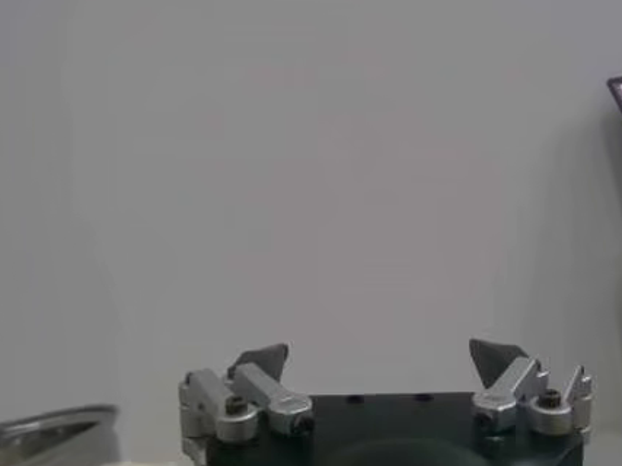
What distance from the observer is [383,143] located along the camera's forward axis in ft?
2.115

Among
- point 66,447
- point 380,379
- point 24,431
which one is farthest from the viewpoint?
point 380,379

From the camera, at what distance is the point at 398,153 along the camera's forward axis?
2.109ft

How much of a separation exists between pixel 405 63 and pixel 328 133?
0.478ft

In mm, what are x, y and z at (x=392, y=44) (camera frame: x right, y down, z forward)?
(113, -258, 657)

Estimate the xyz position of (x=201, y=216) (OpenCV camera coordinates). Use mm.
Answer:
(-141, -21, 650)

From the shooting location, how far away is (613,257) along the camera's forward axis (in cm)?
61.7

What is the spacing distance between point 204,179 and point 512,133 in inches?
16.57

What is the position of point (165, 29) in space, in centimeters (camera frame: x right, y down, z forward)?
(-18.9, -26.6, 66.3)

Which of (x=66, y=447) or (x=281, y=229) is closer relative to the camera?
(x=66, y=447)

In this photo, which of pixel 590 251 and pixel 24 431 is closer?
pixel 24 431

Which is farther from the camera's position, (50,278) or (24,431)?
(50,278)

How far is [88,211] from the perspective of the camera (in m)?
0.655

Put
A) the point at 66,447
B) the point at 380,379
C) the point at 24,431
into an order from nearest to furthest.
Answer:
the point at 66,447
the point at 24,431
the point at 380,379

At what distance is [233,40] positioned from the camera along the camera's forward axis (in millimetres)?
660

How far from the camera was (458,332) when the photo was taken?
0.616 meters

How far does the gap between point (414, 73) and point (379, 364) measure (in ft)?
1.300

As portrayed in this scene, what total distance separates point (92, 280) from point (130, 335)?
0.086 metres

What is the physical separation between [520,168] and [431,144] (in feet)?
0.420

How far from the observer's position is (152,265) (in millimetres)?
651

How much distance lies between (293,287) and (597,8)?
1.952 ft

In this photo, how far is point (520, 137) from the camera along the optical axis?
64.1 centimetres

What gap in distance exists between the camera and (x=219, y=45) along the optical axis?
660 mm
